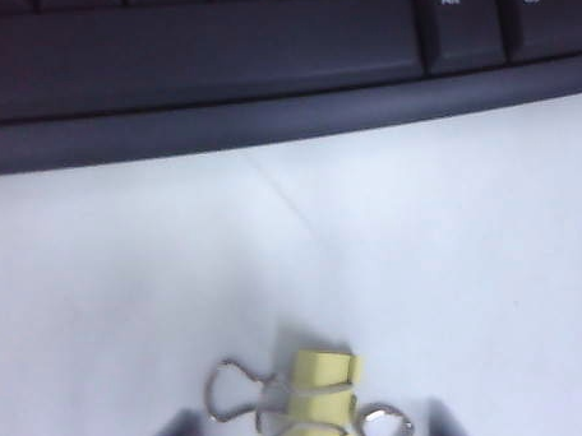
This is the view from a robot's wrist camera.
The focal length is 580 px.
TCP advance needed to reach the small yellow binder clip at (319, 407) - 32 millimetres
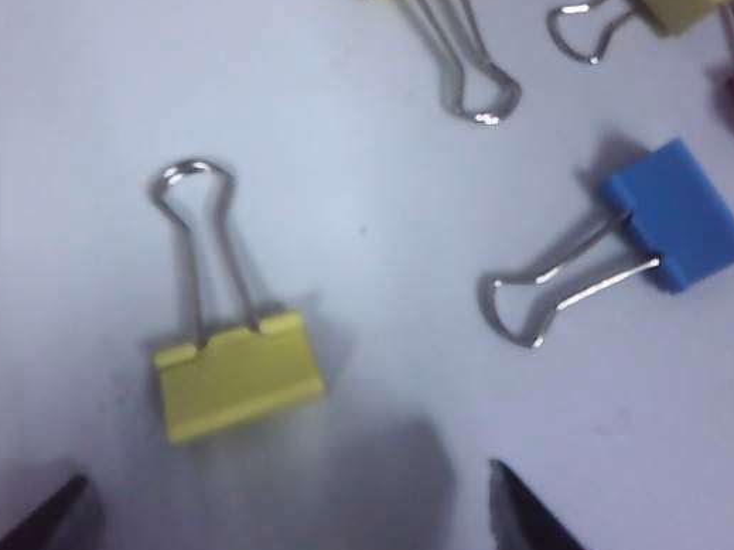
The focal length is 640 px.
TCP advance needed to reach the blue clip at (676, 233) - 37 millimetres
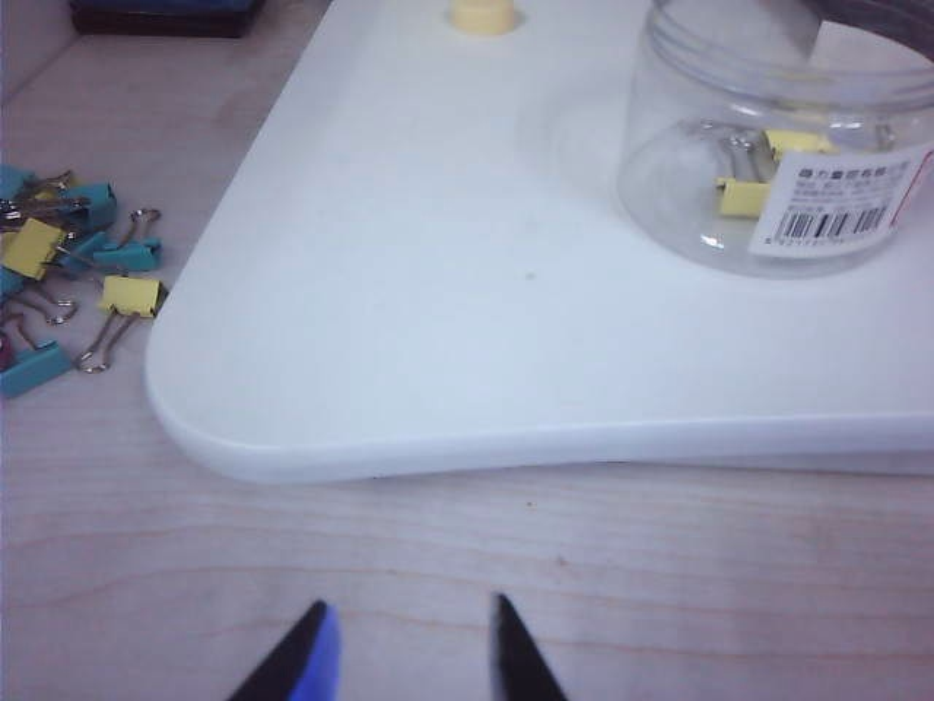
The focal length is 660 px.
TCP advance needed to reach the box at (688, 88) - 143 millimetres
